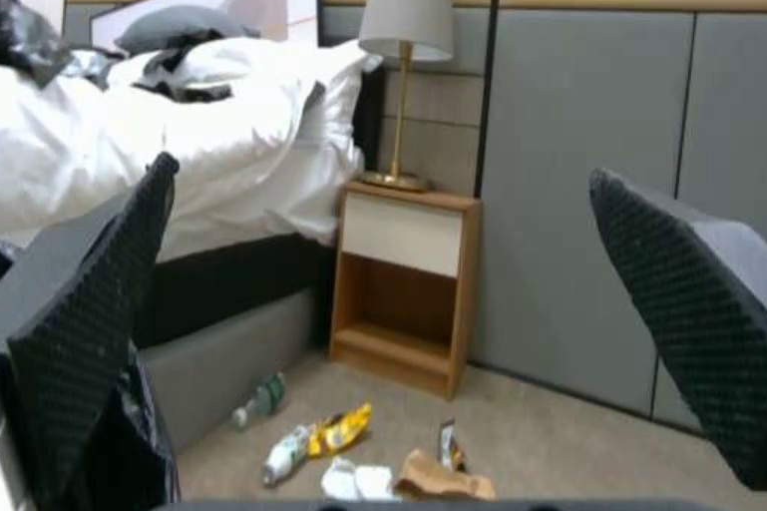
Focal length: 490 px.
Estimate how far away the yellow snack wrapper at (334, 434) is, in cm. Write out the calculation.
True span ≈ 14.3 cm
Edges: (308, 444), (368, 421)
Span in pixels = √((368 − 308)² + (444 − 421)²) = 64 px
Depth = focal length × true span ÷ span in pixels = 490 × 14.3 ÷ 64 = 109.5 cm
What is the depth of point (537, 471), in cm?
105.3
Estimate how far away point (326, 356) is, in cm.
147.6
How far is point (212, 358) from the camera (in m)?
1.022
